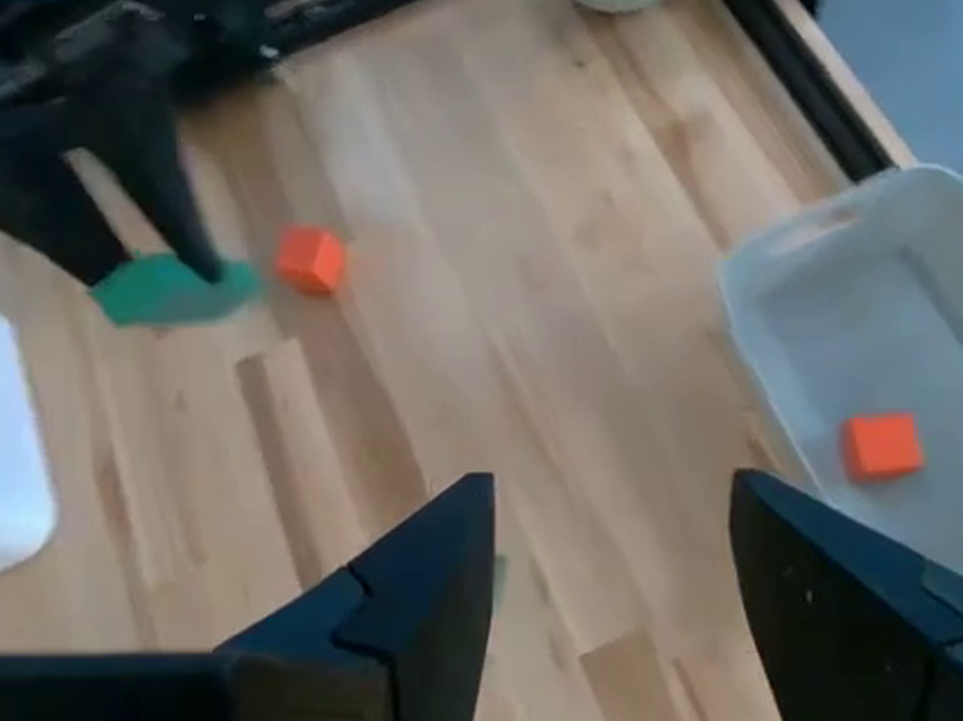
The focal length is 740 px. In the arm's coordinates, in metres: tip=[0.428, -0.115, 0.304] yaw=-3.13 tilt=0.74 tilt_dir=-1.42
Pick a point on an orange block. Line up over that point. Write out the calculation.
Orange block: pixel (882, 444)
Spot straight below the gripper: (645, 621)
Offset right in the image ≈ 0.128 m
Offset up in the image ≈ 0.087 m
Image right, in the arm's axes = (cos(yaw), sin(yaw)) = (cos(-3.13), sin(-3.13)) = (-1.000, -0.012)
Image up, in the arm's axes = (-sin(yaw), cos(yaw)) = (0.012, -1.000)
Move = offset right × image right + offset up × image up = 0.128 × (-1.000, -0.012) + 0.087 × (0.012, -1.000) = (-0.127, -0.089) m
New position = tip + move = (0.428, -0.115) + (-0.127, -0.089) = (0.301, -0.204) m
Distance to move = √((-0.127)² + (-0.089)²) = 0.155 m
Lined up to begin with (within 0.02 m)? 0.155 ≥ 0.02, so no
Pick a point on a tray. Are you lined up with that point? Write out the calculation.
Tray: pixel (943, 374)
Spot straight below the gripper: (645, 621)
Offset right in the image ≈ 0.178 m
Offset up in the image ≈ 0.136 m
Image right, in the arm's axes = (cos(yaw), sin(yaw)) = (cos(-3.13), sin(-3.13)) = (-1.000, -0.012)
Image up, in the arm's axes = (-sin(yaw), cos(yaw)) = (0.012, -1.000)
Move = offset right × image right + offset up × image up = 0.178 × (-1.000, -0.012) + 0.136 × (0.012, -1.000) = (-0.176, -0.138) m
New position = tip + move = (0.428, -0.115) + (-0.176, -0.138) = (0.252, -0.253) m
Distance to move = √((-0.176)² + (-0.138)²) = 0.224 m
Lined up (within 0.02 m)? 0.224 ≥ 0.02, so no
